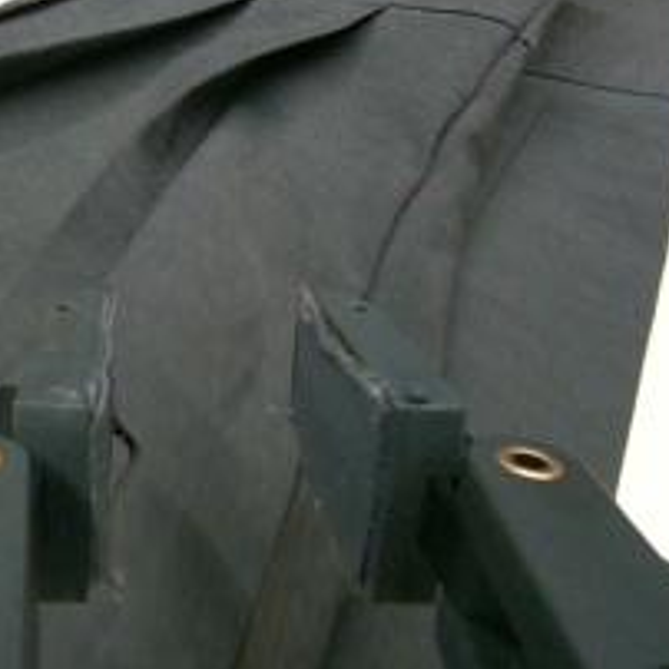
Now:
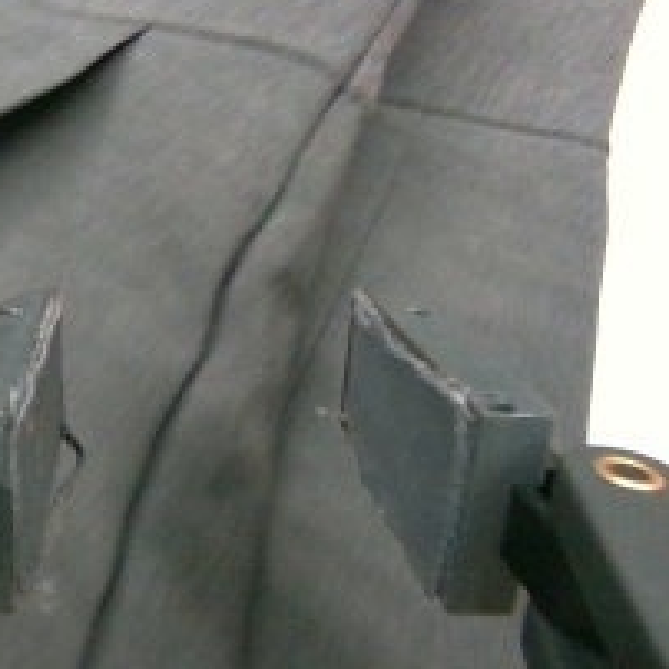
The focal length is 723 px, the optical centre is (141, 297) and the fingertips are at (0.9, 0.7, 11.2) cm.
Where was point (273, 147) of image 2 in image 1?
[471, 66]
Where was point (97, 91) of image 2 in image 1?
[352, 41]
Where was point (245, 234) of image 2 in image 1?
[452, 114]
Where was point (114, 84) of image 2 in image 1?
[365, 37]
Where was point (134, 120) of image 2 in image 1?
[377, 57]
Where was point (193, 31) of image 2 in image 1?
[418, 8]
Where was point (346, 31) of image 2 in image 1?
[519, 5]
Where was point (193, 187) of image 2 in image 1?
[418, 90]
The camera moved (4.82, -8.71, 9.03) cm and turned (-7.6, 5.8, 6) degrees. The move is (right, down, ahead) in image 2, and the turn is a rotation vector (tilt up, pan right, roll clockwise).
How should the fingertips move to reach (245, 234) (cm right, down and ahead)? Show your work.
In image 1: (452, 114)
Lens distortion: small
Without the rotation = (452, 114) rotated by (7.6, -5.8, -6) degrees = (355, -12)
Parallax in y = -12 - 234 = -246 px
Pixels from centre = -12 - 297 = -309 px
Depth = (focal length · move down - pixels from centre · move ahead) / parallax = (723 · (-8.71) - (-309) · 9.03) / (-246) = (-6297.33 - (-2790.27)) / (-246) = -3507.06 / (-246) = 14.3 cm
Right of the camera = (x - centre x) · depth / focal length = (245 - 141) · 14.3 / 723 = 2.1 cm
Down from the camera = (y - centre y) · depth / focal length = (234 - 297) · 14.3 / 723 = -1.2 cm
Offset = (right, down, depth) - fingertips = (2.1, -1.2, 14.3) - (0.9, 0.7, 11.2) = (1.2, -1.9, 3.1) cm
Between the fingers? no
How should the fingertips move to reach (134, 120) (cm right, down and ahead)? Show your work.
In image 1: (377, 57)
Lens distortion: small
Without the rotation = (377, 57) rotated by (7.6, -5.8, -6) degrees = (277, -68)
Parallax in y = -68 - 120 = -188 px
Pixels from centre = -68 - 297 = -365 px
Depth = (focal length · move down - pixels from centre · move ahead) / parallax = (723 · (-8.71) - (-365) · 9.03) / (-188) = (-6297.33 - (-3295.95)) / (-188) = -3001.38 / (-188) = 16.0 cm
Right of the camera = (x - centre x) · depth / focal length = (134 - 141) · 16.0 / 723 = -0.2 cm
Down from the camera = (y - centre y) · depth / focal length = (120 - 297) · 16.0 / 723 = -3.9 cm
Offset = (right, down, depth) - fingertips = (-0.2, -3.9, 16.0) - (0.9, 0.7, 11.2) = (-1.1, -4.6, 4.8) cm
Between the fingers? no
